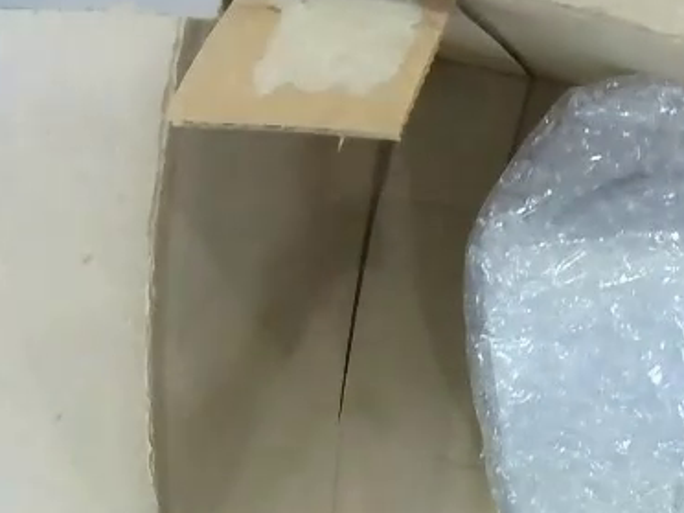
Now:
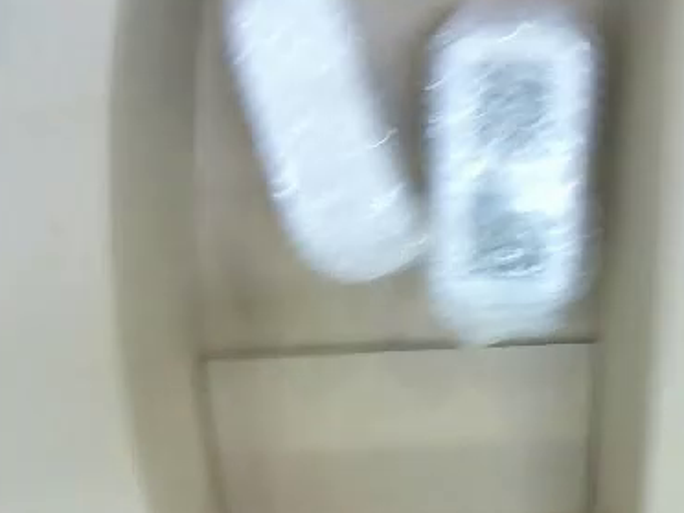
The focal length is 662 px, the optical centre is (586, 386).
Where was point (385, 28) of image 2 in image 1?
out of view
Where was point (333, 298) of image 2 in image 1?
out of view
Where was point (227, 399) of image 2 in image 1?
out of view
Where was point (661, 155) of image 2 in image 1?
out of view
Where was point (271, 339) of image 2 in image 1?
out of view
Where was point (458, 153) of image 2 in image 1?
out of view
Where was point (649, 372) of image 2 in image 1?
out of view
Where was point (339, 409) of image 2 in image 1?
out of view
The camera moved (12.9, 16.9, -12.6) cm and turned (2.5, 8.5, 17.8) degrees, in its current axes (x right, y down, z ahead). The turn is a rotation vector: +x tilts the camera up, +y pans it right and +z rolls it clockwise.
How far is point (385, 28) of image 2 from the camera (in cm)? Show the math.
Match in image 1: out of view, so can't triangulate
Depth ≈ 32.8 cm
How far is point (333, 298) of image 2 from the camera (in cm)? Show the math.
Match in image 1: out of view, so can't triangulate
Depth ≈ 37.2 cm
